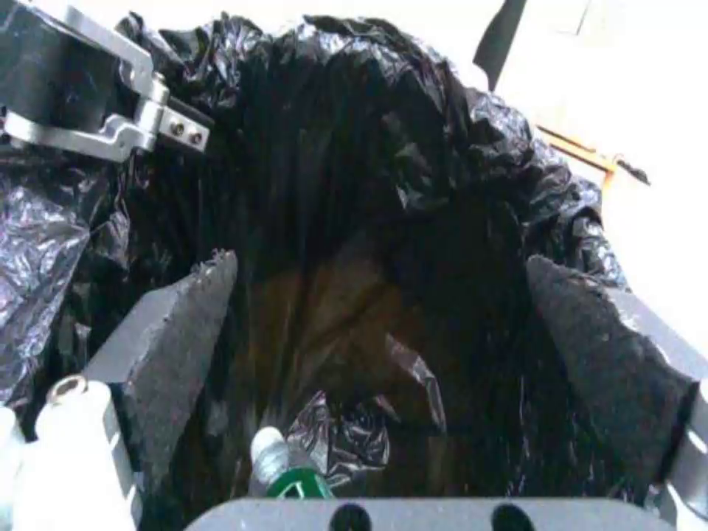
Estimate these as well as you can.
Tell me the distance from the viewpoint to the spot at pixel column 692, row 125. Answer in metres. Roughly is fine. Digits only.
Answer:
0.90
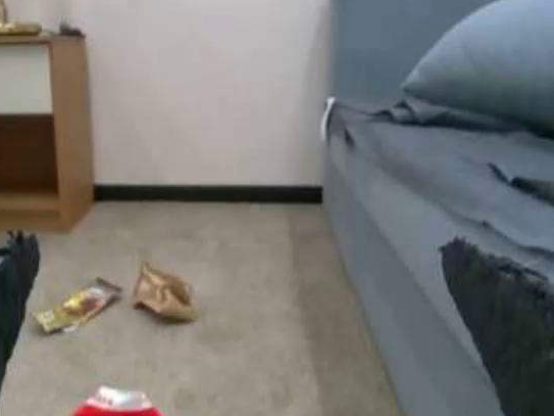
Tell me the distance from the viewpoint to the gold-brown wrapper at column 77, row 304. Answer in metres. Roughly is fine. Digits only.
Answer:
1.01
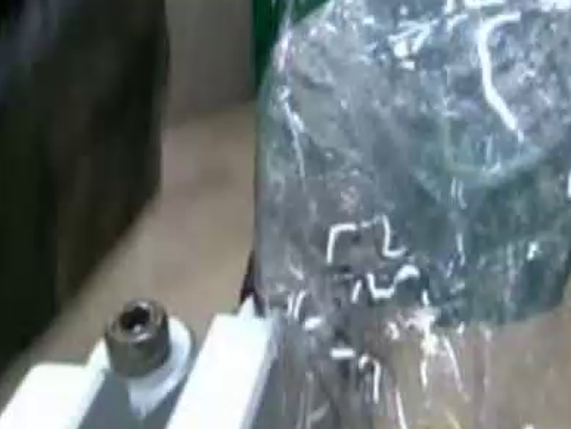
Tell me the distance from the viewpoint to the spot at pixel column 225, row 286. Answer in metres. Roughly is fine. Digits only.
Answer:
0.83
